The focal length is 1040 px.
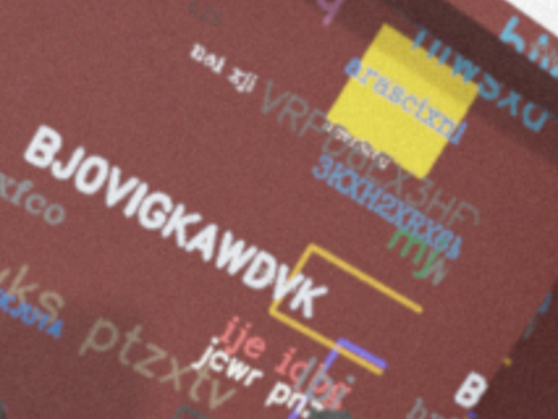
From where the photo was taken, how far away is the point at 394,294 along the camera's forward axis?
0.887ft

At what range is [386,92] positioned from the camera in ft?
0.85

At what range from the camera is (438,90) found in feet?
0.86

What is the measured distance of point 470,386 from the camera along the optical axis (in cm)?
28.2

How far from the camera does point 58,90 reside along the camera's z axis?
0.773 feet

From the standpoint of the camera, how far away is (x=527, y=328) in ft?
0.93

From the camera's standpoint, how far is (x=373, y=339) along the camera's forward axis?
27.1 centimetres
